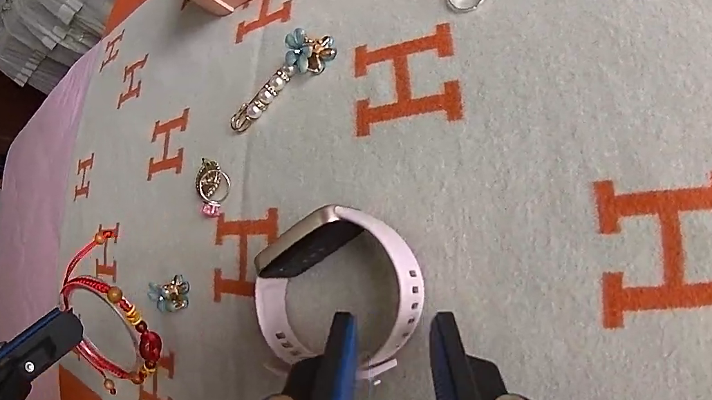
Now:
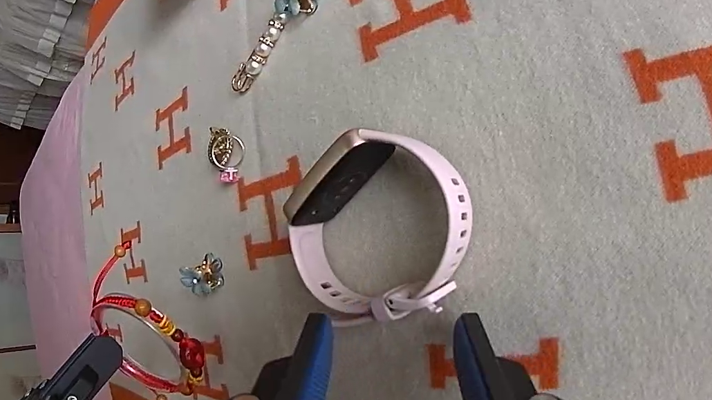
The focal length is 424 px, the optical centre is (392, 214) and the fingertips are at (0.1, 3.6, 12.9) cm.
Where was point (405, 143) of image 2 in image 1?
[374, 228]
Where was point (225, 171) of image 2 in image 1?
[208, 203]
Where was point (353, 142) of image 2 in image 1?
[328, 218]
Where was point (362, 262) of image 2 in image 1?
[317, 322]
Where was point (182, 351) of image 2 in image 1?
[143, 342]
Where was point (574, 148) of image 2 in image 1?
[527, 263]
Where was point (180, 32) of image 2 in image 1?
[194, 51]
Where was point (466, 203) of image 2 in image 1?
[419, 294]
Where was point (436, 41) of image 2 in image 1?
[425, 133]
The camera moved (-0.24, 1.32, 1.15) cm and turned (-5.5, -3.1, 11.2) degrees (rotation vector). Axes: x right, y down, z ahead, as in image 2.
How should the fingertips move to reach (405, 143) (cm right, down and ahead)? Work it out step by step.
Match in image 1: (374, 228)
Lens distortion: small
Without the rotation = (374, 228) rotated by (5.5, 3.1, -11.2) degrees = (396, 189)
Disparity in y = 189 − 143 = 46 px
Pixels from centre = 189 − 214 = -25 px
Depth = (focal length × move down − pixels from centre × move ahead) / disparity = (424 × 1.32 − (-25) × 1.15) / 46 = (559.68 − (-28.75)) / 46 = 588.43 / 46 = 12.8 cm
Right of the camera = (x − centre x) × depth / focal length = (405 − 392) × 12.8 / 424 = 0.4 cm
Down from the camera = (y − centre y) × depth / focal length = (143 − 214) × 12.8 / 424 = -2.1 cm
Offset = (right, down, depth) − fingertips = (0.4, -2.1, 12.8) − (0.1, 3.6, 12.9) = (0.3, -5.7, -0.1) cm
Between the fingers? no
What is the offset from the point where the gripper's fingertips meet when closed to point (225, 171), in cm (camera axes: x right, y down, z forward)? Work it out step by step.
Match in image 1: (208, 203)
Lens distortion: too large to triangulate
Depth by eye ≈ 19.4 cm
Right of the camera ≈ -8.1 cm
Down from the camera ≈ -2.1 cm
Offset = (right, down, depth) − fingertips = (-8.1, -2.1, 19.4) − (0.1, 3.6, 12.9) = (-8.2, -5.7, 6.5) cm
Between the fingers? no
